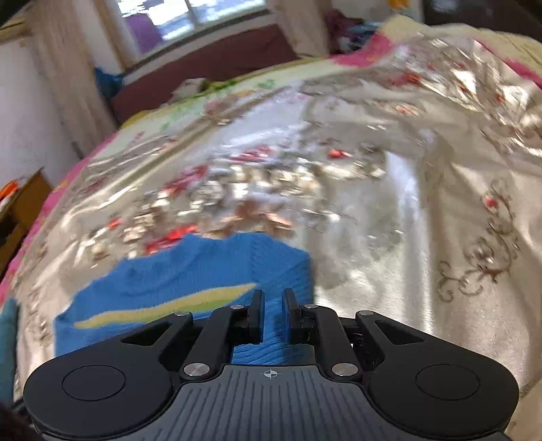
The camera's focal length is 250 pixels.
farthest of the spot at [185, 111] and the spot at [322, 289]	The spot at [185, 111].
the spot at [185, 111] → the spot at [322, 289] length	95.3 cm.
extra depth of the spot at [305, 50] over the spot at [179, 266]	121.7 cm.
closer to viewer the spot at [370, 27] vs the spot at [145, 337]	The spot at [145, 337].
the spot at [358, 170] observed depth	30.2 cm.
